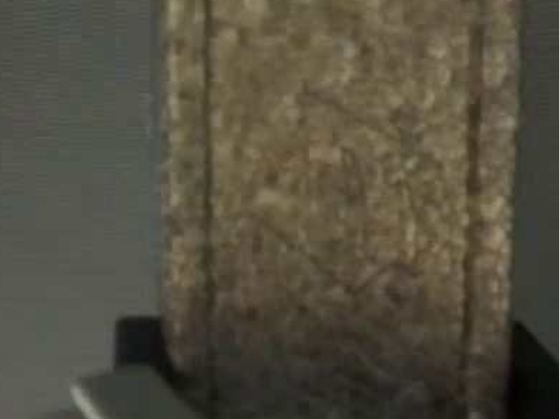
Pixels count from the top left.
Is the gap between the camera and the spot at pixel (431,191) smaller than 4 inches? Format: JSON
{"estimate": false}
Tell me which of the spot at pixel (554,290) and the spot at pixel (201,280) sits nearer to the lens. Format: JSON
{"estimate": "spot at pixel (201,280)"}
How far apart, point to point, are the spot at pixel (554,290) and the spot at pixel (257,302) (inches)? Format: JSON
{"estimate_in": 6.6}
Let me know the depth of the spot at pixel (447,32). In inches, please. Format: JSON
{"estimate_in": 5.5}
Compute the norm of the vector from the spot at pixel (431,295) to the spot at pixel (183,418). In inches, please. Format: JSON
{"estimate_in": 1.7}
From the camera, how far is the spot at pixel (431,295) (inches)? Format: JSON
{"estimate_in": 5.8}
Does the spot at pixel (257,302) fall at a range of less than 10 inches from the camera? Format: JSON
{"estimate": true}
please estimate depth for the spot at pixel (183,418)
In inches, please. Format: JSON
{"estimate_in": 4.7}
